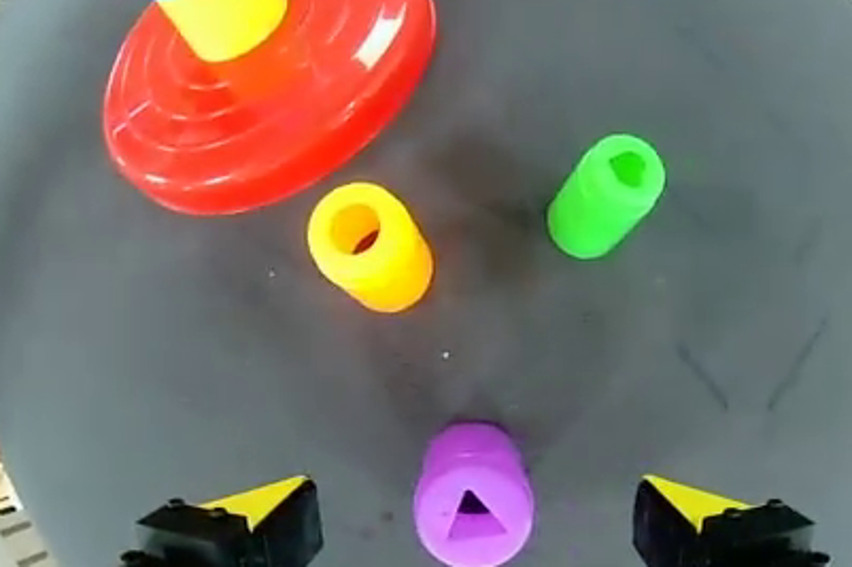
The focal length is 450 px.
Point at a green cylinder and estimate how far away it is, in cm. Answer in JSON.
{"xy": [606, 194], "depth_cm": 11.5}
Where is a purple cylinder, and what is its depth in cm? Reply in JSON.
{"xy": [472, 497], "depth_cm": 10.8}
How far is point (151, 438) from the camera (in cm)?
15.3
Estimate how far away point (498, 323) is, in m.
0.16
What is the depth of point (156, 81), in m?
0.14
